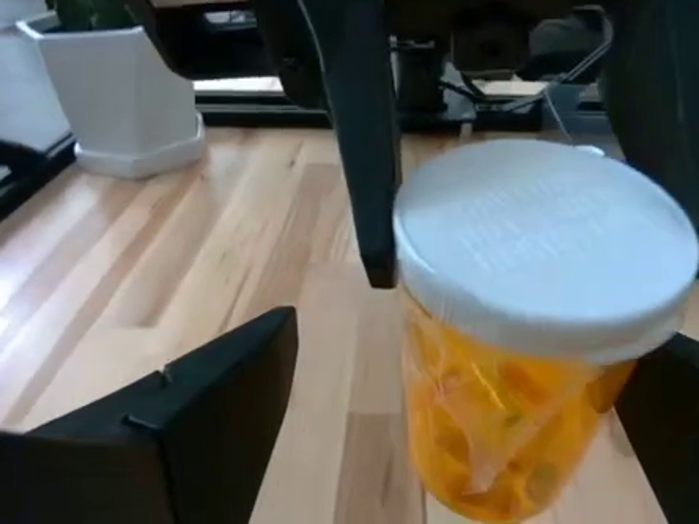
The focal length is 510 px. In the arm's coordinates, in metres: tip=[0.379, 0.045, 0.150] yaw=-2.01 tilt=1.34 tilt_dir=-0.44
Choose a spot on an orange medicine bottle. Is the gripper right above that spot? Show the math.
Orange medicine bottle: pixel (536, 257)
Going straight down, the gripper lands at: (460, 333)
Error right in the picture ≈ 0.006 m
Error up in the picture ≈ -0.027 m (measured parallel to the ground, though from here the point appears above the landing spot)
Picture right, in the arm's axes = (cos(yaw), sin(yaw)) = (cos(-2.01), sin(-2.01)) = (-0.425, -0.905)
Picture up, in the arm's axes = (-sin(yaw), cos(yaw)) = (0.905, -0.425)
Move = error right × picture right + error up × picture up = 0.006 × (-0.425, -0.905) + (-0.027) × (0.905, -0.425) = (-0.027, 0.006) m
Target = tip + move = (0.379, 0.045) + (-0.027, 0.006) = (0.352, 0.051) m
Distance to move = √((-0.027)² + 0.006²) = 0.028 m
Lined up (within 0.02 m)? 0.028 ≥ 0.02, so no
